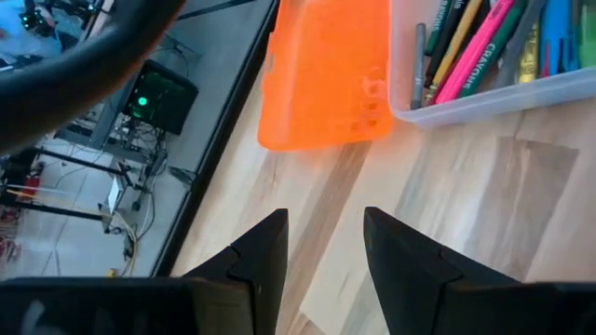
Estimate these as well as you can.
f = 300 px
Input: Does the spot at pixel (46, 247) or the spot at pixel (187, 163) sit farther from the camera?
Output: the spot at pixel (46, 247)
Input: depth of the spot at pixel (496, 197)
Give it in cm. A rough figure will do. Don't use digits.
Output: nineteen centimetres
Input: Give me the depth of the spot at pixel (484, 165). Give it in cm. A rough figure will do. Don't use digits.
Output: twenty centimetres
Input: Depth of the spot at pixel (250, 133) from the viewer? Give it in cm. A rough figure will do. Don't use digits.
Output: thirty-nine centimetres
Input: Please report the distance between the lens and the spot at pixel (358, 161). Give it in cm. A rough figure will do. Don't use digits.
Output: twenty-seven centimetres
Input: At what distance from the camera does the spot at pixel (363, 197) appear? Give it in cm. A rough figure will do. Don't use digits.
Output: twenty-five centimetres
